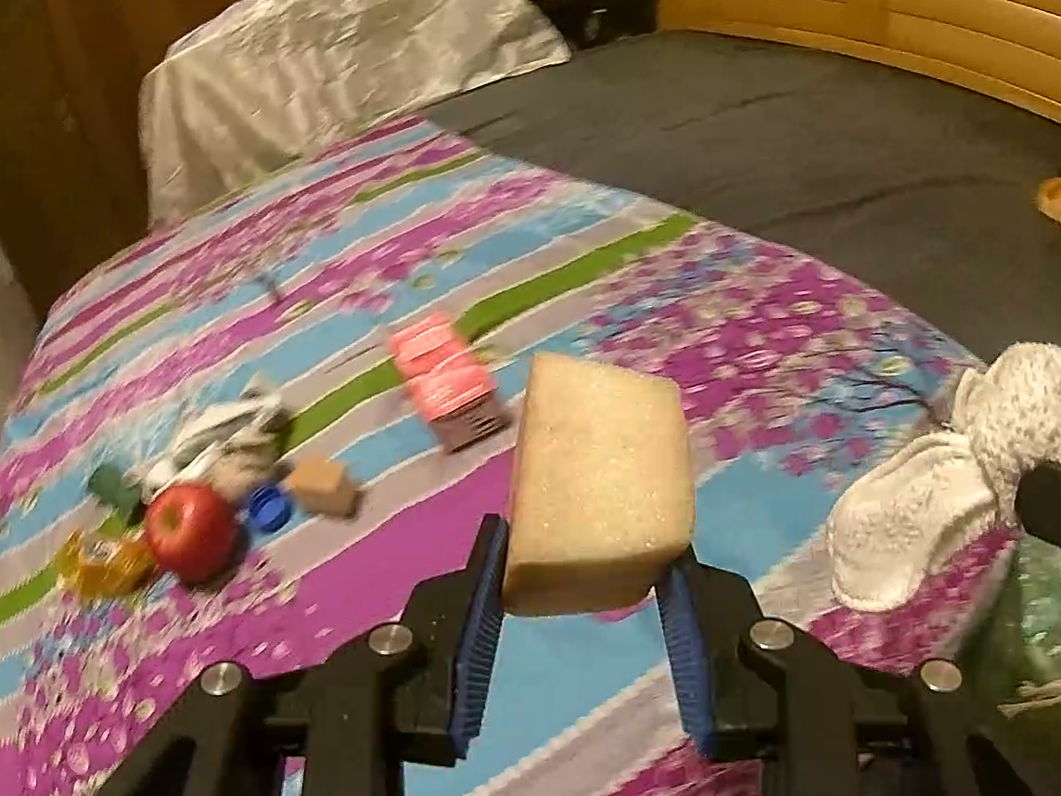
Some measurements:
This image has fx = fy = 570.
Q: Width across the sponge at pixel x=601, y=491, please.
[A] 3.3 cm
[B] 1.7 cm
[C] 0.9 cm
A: [A]
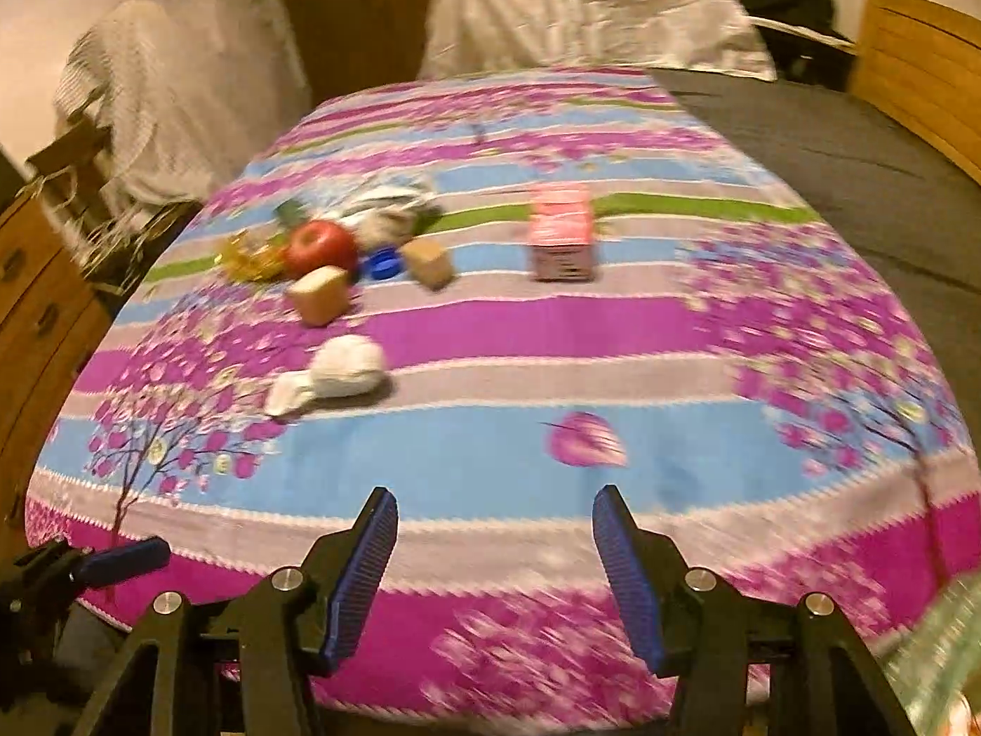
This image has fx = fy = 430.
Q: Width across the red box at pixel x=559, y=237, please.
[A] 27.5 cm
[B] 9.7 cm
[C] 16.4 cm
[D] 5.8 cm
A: [D]
